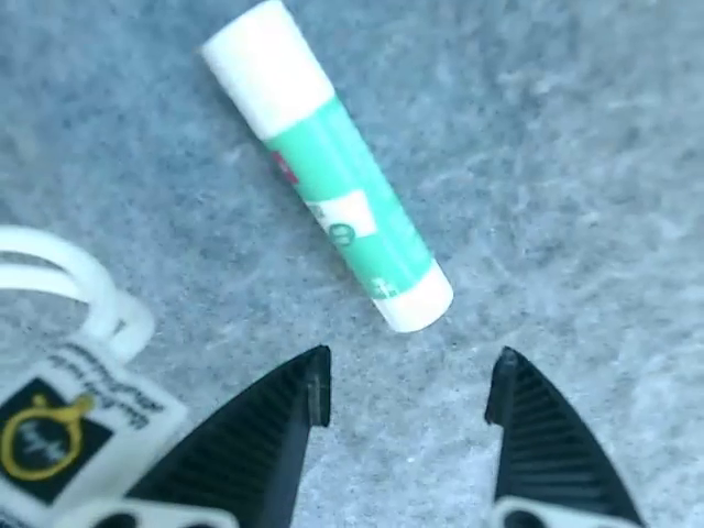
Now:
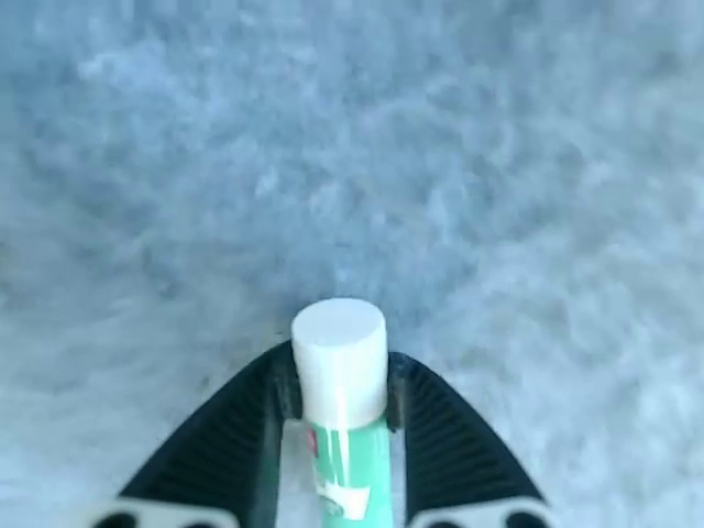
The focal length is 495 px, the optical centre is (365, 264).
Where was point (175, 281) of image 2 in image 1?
[267, 309]
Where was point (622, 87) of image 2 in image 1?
[605, 155]
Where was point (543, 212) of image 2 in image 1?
[553, 244]
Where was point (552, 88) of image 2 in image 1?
[555, 157]
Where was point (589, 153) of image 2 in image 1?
[584, 200]
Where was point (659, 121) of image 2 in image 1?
[633, 176]
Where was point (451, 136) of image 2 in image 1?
[483, 193]
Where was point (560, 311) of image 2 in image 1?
[569, 318]
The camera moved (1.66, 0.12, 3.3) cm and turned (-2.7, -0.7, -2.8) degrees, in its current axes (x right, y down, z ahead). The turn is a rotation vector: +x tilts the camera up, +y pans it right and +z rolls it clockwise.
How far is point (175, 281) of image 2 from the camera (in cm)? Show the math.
Match in image 1: (267, 309)
Lens distortion: small
With the camera's turn undone = (267, 309) rotated by (2.7, 0.7, 2.8) degrees = (272, 281)
Shift in x = 272 - 175 = 97 px
Pixels from centre = 272 - 365 = -93 px
Depth = (focal length · move right - pixels from centre · move ahead) / shift = (495 · 1.66 - (-93) · 3.3) / 97 = (821.7 - (-306.9)) / 97 = 1128.6 / 97 = 11.6 cm
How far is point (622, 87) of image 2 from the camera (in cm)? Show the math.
Match in image 1: (605, 155)
Lens distortion: small
With the camera's turn undone = (605, 155) rotated by (2.7, 0.7, 2.8) degrees = (621, 142)
Shift in y = 142 - 87 = 55 px
Pixels from centre = 142 - 264 = -122 px
Depth = (focal length · move down - pixels from centre · move ahead) / shift = (495 · 0.12 - (-122) · 3.3) / 55 = (59.4 - (-402.6)) / 55 = 462 / 55 = 8.4 cm
